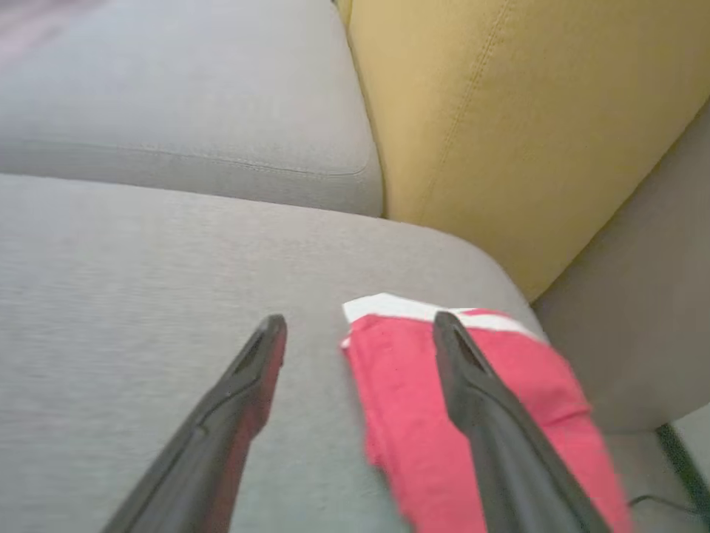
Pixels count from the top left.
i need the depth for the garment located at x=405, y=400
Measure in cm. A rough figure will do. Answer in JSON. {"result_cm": 20}
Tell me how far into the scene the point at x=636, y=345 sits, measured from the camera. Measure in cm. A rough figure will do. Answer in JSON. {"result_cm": 53}
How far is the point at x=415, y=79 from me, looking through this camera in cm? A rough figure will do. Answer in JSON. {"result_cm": 48}
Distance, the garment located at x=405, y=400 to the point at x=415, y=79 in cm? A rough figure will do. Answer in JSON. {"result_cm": 42}
